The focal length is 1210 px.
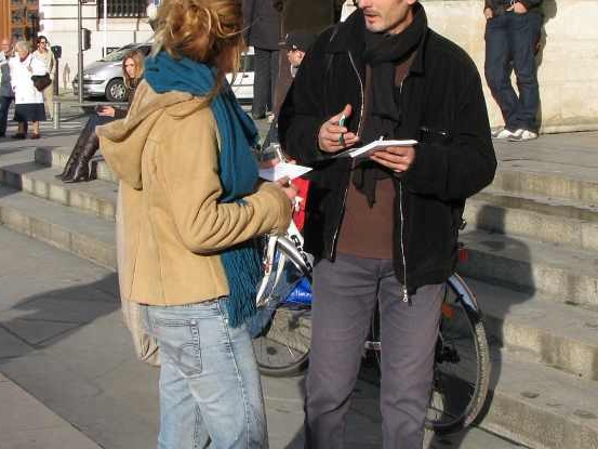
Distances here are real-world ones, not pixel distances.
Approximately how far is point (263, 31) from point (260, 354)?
5746 mm

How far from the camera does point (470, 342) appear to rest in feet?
16.7

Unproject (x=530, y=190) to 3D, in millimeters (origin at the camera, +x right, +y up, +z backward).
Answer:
(1446, 210, -7570)

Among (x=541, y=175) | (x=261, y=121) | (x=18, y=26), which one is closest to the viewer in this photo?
(x=541, y=175)

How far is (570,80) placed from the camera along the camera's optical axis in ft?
33.1

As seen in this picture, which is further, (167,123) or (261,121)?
(261,121)

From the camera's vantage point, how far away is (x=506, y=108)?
9564mm

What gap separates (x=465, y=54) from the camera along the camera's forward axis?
159 inches

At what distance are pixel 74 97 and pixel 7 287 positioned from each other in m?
23.5

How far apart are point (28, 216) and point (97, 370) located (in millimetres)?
4362

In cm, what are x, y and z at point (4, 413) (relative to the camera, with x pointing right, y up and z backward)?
(-131, -84, -545)

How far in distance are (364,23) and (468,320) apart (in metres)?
1.57

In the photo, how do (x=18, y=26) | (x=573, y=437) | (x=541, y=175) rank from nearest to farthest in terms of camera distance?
1. (x=573, y=437)
2. (x=541, y=175)
3. (x=18, y=26)

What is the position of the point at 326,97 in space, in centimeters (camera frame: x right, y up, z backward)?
(9, 43, -407)

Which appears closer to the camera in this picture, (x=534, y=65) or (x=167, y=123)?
(x=167, y=123)

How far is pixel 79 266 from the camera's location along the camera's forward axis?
29.4 feet

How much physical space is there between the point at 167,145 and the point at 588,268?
3439 millimetres

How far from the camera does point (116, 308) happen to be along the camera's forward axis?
7656mm

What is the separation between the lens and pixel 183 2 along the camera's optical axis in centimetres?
329

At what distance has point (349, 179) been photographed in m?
3.95

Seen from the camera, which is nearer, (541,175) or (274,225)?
(274,225)

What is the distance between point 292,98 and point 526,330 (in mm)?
2048

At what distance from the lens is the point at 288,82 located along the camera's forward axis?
980cm
